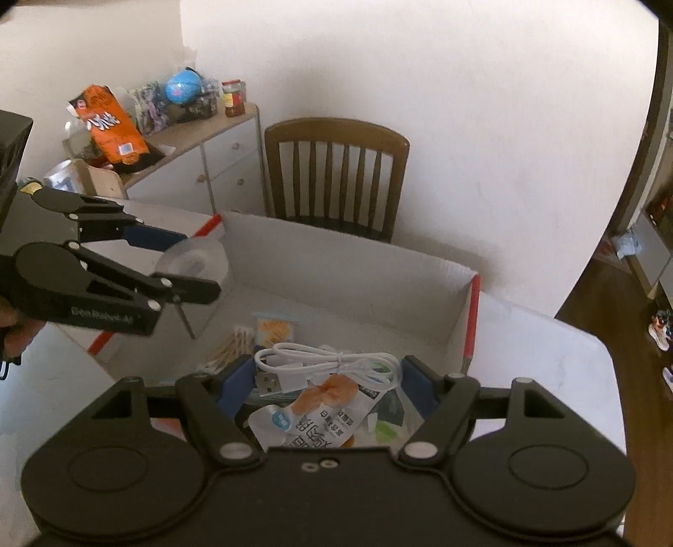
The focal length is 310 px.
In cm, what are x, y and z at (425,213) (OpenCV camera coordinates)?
(33.5, -26.1, 104.5)

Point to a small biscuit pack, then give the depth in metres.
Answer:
[276, 330], 0.315 metres

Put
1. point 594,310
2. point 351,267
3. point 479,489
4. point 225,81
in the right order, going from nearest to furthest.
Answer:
point 479,489 → point 351,267 → point 225,81 → point 594,310

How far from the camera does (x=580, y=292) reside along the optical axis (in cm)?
150.1

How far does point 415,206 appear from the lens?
104.3cm

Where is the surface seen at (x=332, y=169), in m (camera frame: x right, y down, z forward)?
(0.010, -0.400, 1.010)

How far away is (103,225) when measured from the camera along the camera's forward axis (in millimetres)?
179

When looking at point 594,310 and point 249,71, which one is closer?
point 249,71

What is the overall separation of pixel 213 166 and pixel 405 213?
0.673m

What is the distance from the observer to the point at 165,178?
713 millimetres

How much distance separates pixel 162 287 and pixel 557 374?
1.363ft

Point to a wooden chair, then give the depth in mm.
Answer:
(343, 178), 1014 mm

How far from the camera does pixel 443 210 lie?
1005 mm

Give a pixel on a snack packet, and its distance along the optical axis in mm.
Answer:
(324, 415), 239 mm

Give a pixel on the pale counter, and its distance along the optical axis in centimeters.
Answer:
(547,349), 32.6 centimeters

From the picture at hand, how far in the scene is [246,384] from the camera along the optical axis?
0.120 metres

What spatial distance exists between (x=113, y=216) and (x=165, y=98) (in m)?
1.058

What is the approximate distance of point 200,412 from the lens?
0.071m

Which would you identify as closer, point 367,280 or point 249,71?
point 367,280

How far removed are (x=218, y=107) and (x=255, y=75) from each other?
0.203 metres

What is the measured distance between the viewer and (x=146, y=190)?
666mm

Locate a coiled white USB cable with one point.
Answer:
(324, 364)
